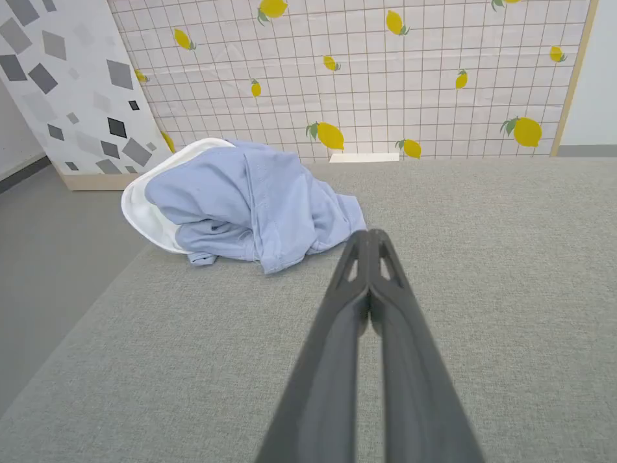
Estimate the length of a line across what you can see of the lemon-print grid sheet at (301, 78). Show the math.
True span ~ 123.3 cm
Endpoints: (139, 78), (571, 78)
Apparent span = 571 - 139 = 432 px
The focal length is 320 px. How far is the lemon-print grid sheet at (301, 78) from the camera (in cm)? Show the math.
Depth = focal length * true span / apparent span = 320 * 123.3 / 432 = 91.3 cm
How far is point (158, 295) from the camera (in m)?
0.311
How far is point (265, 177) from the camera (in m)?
0.329
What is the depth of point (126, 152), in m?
1.107
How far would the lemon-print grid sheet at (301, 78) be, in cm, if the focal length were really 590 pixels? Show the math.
Depth = focal length * true span / apparent span = 590 * 123.3 / 432 = 168.4 cm
